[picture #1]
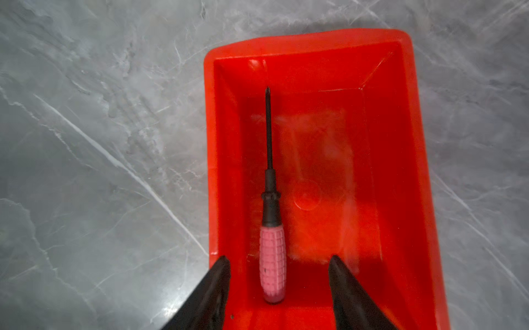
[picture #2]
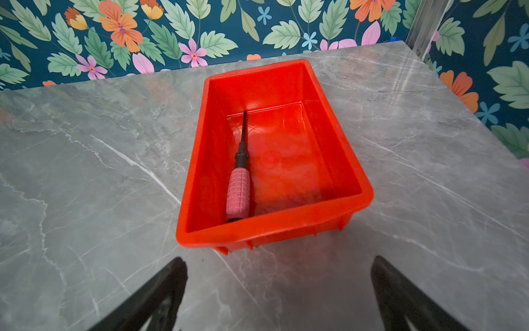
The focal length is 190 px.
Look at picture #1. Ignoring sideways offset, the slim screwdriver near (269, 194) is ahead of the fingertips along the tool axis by 61 mm.
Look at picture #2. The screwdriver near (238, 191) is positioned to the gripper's left.
